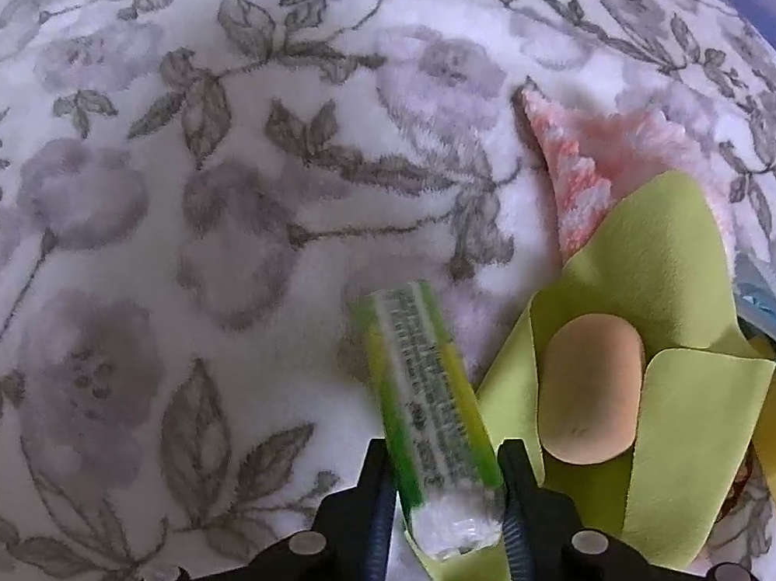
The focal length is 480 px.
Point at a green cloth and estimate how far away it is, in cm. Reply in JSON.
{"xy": [669, 420], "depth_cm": 12.7}
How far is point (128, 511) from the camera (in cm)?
12.7
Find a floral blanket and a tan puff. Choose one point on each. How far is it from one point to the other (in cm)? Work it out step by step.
Floral blanket: pixel (94, 187), depth ~ 14.2 cm
Tan puff: pixel (592, 389), depth ~ 13.8 cm
Offset across the image ~ 19.3 cm
Depth offset = 14.2 - 13.8 = 0.4 cm
Distance = sqrt(offset across the image**2 + depth offset**2) = sqrt(19.3**2 + 0.4**2) = 19.3 cm
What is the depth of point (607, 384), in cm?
13.5
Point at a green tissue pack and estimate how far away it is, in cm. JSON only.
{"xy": [432, 412], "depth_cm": 10.3}
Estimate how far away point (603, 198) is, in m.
0.161
